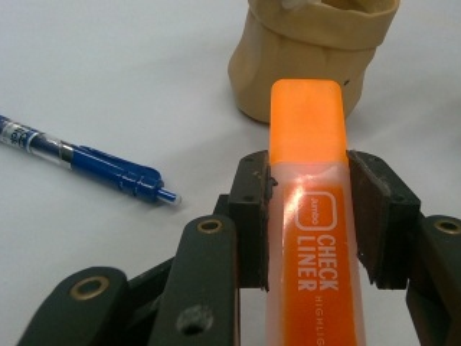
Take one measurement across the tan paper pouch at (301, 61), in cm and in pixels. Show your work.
Real size ≈ 8.3 cm
Edges: (229, 61), (370, 61)
Apparent size = 370 - 229 = 141 px
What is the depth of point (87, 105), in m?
0.181
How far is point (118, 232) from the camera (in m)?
0.139
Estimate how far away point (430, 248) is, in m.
0.064
